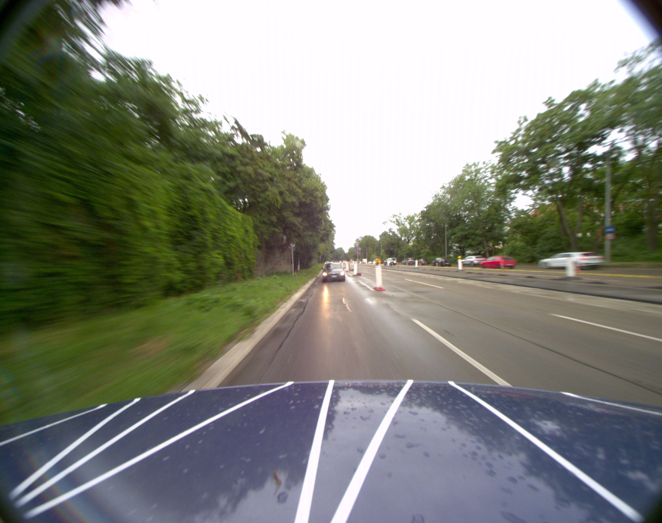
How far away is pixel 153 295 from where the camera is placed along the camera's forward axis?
6.96 m

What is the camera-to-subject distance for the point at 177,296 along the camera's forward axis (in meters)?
8.71

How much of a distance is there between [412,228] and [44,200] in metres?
68.5

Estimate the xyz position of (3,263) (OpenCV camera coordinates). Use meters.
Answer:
(-5.62, -0.01, 3.97)

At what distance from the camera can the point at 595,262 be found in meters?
18.3

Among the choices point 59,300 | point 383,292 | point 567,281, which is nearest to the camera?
point 59,300

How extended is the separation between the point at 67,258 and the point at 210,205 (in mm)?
5513

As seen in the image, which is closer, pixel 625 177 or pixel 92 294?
pixel 92 294

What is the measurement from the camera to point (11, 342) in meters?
4.28

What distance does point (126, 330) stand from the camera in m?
4.35

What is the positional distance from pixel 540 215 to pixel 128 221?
46.5m

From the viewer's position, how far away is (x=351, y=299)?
31.6ft

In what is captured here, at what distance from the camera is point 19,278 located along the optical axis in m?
4.23

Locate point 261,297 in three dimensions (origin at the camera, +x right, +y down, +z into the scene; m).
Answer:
(-2.58, 1.23, 8.50)

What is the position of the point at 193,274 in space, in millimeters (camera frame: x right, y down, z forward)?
(-5363, 404, 8955)

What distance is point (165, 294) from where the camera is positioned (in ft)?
26.7

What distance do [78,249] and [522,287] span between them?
16343 millimetres

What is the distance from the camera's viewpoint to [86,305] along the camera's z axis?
5033 mm

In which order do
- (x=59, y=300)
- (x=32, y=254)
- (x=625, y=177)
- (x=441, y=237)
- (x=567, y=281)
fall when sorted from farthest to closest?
(x=441, y=237) > (x=625, y=177) > (x=567, y=281) > (x=59, y=300) > (x=32, y=254)

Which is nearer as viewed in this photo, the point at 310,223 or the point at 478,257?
the point at 310,223

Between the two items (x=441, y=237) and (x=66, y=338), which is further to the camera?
(x=441, y=237)

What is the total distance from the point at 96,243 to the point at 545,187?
128 feet

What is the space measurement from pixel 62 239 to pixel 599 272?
2700 centimetres
